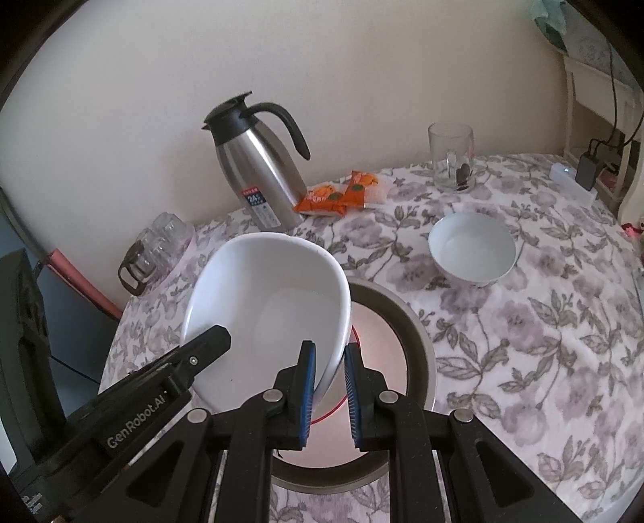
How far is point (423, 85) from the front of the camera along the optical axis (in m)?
0.355

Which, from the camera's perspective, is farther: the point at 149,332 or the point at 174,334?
the point at 149,332

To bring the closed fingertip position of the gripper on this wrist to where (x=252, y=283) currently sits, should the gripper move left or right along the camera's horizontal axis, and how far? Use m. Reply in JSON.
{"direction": "left", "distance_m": 0.053}

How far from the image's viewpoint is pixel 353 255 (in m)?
0.383

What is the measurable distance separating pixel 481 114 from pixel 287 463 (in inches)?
27.20

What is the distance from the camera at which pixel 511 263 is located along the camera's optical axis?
0.225 m

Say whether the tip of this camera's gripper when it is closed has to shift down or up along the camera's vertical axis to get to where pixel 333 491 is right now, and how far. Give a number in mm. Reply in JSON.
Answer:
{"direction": "down", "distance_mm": 141}

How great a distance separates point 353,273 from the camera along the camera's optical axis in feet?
1.187

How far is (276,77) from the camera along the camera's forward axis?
367 millimetres

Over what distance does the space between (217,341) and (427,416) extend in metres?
0.127

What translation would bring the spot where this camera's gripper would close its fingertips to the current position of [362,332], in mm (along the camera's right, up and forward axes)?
(35, -13, 115)

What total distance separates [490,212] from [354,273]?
252 mm

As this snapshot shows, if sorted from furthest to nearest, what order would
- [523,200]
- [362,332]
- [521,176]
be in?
[521,176], [523,200], [362,332]

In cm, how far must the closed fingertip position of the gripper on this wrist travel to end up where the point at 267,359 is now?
5.5

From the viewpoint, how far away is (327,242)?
1.355 feet

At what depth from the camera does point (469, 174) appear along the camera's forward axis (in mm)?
354

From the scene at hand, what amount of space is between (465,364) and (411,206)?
0.267 m

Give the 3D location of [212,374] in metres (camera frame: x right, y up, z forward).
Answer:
(-0.076, -0.061, 0.145)

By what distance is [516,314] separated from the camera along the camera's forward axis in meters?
0.237

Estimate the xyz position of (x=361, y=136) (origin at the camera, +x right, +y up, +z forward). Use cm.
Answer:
(7.6, 32.2, 46.9)

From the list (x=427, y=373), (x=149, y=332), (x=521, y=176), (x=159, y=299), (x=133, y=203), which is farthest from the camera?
(x=133, y=203)

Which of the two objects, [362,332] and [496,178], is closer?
[362,332]

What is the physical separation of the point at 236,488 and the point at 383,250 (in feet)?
1.174

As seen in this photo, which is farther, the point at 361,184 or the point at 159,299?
the point at 159,299

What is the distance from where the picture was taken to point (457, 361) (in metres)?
0.239

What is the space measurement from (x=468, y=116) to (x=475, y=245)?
35.3cm

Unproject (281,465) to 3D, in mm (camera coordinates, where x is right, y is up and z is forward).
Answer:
(-42, -171, 184)
